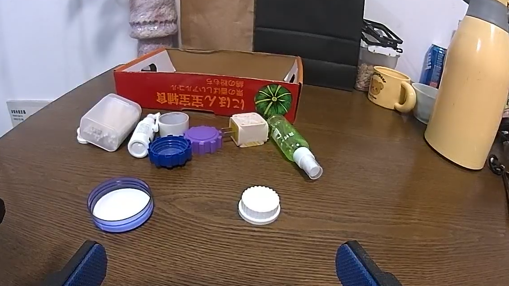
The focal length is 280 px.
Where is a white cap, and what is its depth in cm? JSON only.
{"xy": [258, 205], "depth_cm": 25.1}
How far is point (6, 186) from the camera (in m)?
0.284
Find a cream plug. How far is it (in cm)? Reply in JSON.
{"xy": [249, 129], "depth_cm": 35.5}
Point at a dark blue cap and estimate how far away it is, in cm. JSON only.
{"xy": [170, 151], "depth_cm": 33.1}
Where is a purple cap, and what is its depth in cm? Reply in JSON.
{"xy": [202, 139], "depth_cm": 34.9}
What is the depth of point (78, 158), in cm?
34.0
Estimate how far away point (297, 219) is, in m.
0.256
